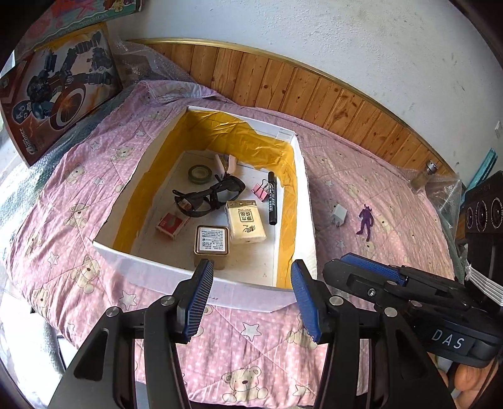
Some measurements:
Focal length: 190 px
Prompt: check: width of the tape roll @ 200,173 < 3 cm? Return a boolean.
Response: False

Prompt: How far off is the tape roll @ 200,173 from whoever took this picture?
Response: Approximately 37.5 cm.

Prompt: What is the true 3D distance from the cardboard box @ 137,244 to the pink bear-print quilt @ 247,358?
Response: That's roughly 22.8 cm.

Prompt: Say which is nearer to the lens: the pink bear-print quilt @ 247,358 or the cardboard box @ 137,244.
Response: I'd say the pink bear-print quilt.

